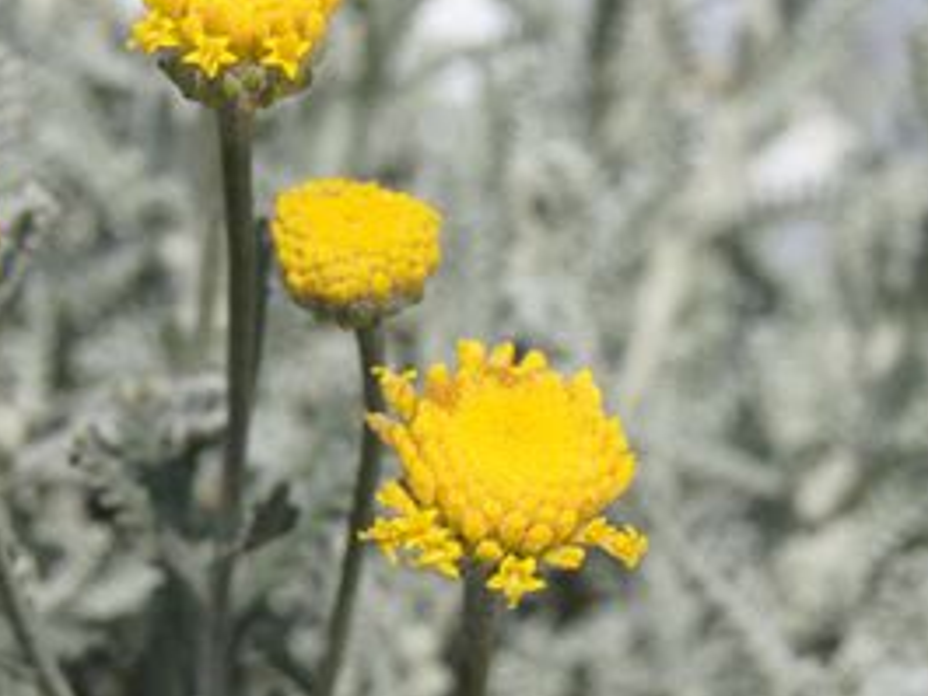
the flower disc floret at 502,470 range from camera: 17.3 centimeters
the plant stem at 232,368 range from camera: 19.2 centimeters
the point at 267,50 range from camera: 18.0 centimeters
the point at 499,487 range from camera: 17.3 centimeters
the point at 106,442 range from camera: 21.7 centimeters
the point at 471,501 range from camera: 17.4 centimeters
